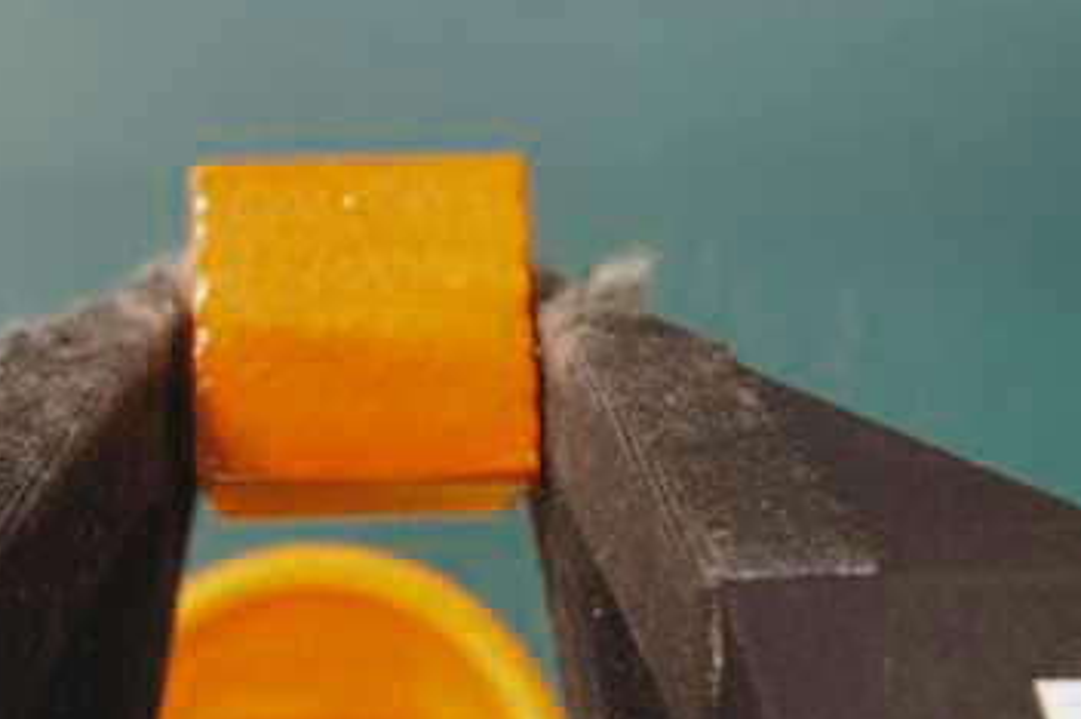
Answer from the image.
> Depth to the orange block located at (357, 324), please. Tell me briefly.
About 15.1 cm.
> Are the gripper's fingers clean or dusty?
They look dusty, with bits of pale fluff stuck near the tips.
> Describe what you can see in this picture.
Two dark, worn gripper jaws hold a glossy orange block in front of a plain teal background. Below the block is part of a round orange object with a lighter yellow rim, and the jaws have some pale fluff on them.
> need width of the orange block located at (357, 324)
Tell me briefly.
Looks like 2.6 cm.
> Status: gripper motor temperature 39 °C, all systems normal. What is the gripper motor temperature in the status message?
The gripper motor temperature is 39 °C.
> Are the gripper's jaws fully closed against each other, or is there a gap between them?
The jaws are partly open, with an object held in the gap between them.
